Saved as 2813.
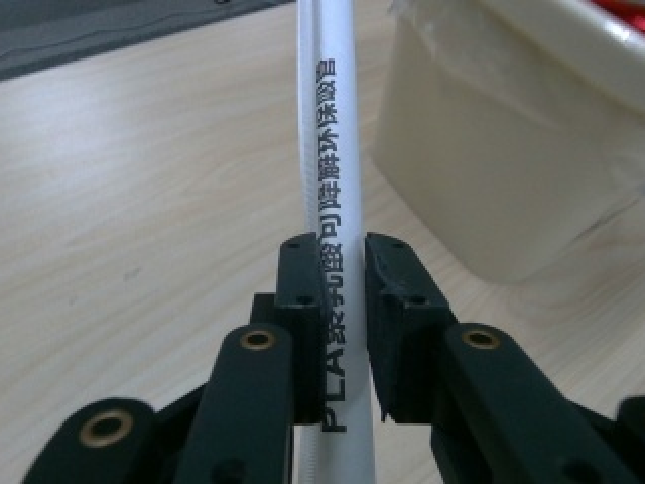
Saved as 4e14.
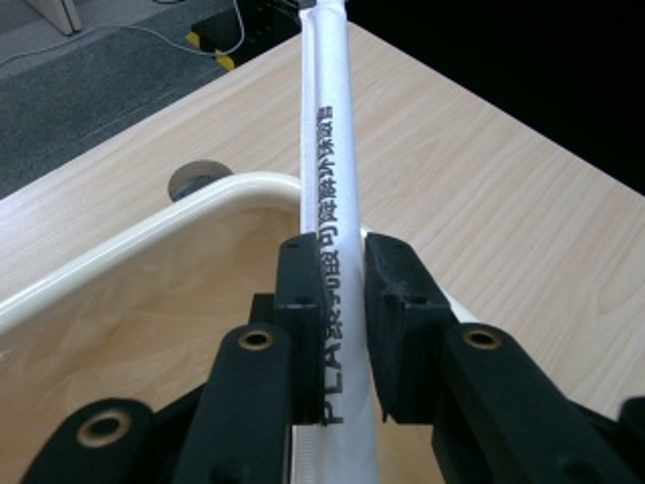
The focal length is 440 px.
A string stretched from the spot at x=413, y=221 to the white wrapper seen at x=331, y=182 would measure 21.6 centimeters.
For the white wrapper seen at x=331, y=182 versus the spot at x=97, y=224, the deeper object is the spot at x=97, y=224.
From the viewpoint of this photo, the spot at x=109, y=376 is 15.0 centimeters away.
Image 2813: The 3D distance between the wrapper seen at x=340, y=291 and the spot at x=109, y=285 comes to 17.9 centimeters.
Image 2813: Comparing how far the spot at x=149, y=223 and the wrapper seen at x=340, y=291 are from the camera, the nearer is the wrapper seen at x=340, y=291.
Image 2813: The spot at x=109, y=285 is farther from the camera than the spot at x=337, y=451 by 14.5 centimeters.
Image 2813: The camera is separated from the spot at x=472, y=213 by 24.5 centimeters.
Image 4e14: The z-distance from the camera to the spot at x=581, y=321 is 29.6 centimeters.
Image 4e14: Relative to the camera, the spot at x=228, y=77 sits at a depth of 38.9 centimeters.
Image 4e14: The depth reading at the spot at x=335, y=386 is 9.3 centimeters.
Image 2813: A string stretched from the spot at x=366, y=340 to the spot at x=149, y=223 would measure 20.0 centimeters.
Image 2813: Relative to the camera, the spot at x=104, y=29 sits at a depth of 147.2 centimeters.
